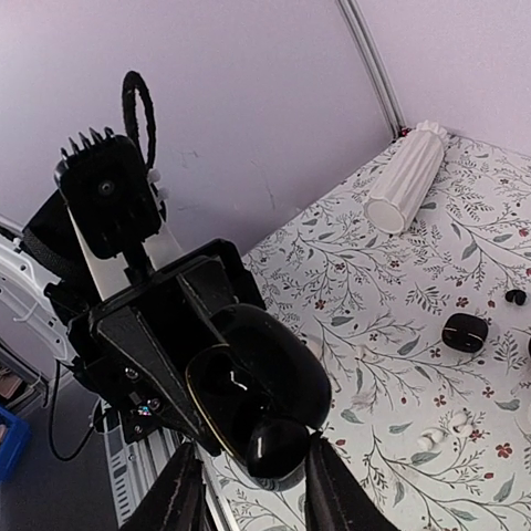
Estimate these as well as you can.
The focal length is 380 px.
Prompt: Is the small glossy black earbud at (x=518, y=295) inside a full-height crop that spans from the image's left edge to the gripper?
Response: no

Prompt: From the viewpoint of someone looking back toward the camera, is the small glossy black earbud at (x=518, y=295) on their right or left?
Response: left

